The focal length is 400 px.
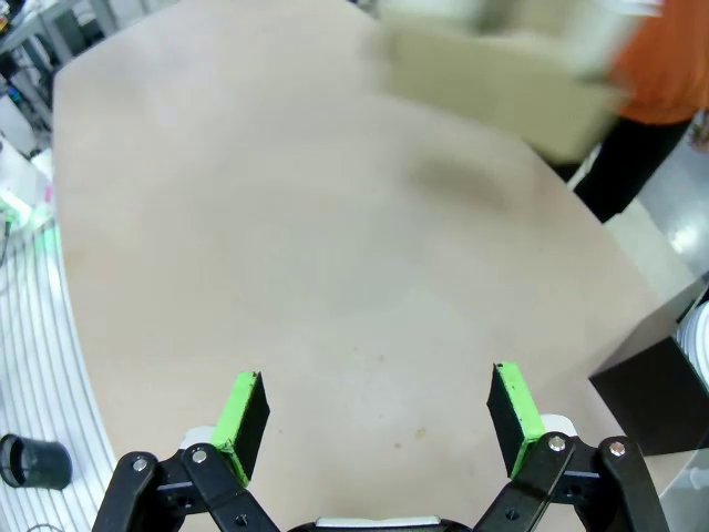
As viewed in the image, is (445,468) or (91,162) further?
(91,162)

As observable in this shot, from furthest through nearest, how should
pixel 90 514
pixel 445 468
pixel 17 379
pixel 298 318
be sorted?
pixel 17 379, pixel 90 514, pixel 298 318, pixel 445 468

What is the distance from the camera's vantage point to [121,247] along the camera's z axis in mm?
444

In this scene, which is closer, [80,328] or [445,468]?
[445,468]

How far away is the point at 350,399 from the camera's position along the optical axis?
35.8cm

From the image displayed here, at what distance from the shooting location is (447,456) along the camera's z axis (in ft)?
1.086

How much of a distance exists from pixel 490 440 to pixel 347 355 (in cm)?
15.7

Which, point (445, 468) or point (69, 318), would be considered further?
point (69, 318)

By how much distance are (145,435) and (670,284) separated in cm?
177.7

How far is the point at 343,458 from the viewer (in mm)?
336

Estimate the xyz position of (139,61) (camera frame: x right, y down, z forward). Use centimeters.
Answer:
(-41.6, -40.9, 62.2)

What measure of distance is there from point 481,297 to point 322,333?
0.529ft

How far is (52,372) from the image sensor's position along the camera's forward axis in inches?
20.80

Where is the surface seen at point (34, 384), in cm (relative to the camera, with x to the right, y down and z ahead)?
(-55.2, 18.9, 52.0)

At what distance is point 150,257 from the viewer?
1.425 ft

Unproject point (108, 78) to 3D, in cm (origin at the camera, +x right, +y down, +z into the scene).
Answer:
(-47.8, -37.9, 61.2)

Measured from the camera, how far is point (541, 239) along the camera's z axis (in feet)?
1.362

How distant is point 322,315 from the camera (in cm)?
39.4

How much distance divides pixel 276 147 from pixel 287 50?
228 mm

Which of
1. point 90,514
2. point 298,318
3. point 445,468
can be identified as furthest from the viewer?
point 90,514

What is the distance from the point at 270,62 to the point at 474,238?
0.427 m

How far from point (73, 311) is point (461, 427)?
0.460 meters

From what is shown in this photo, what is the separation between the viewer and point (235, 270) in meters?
0.420
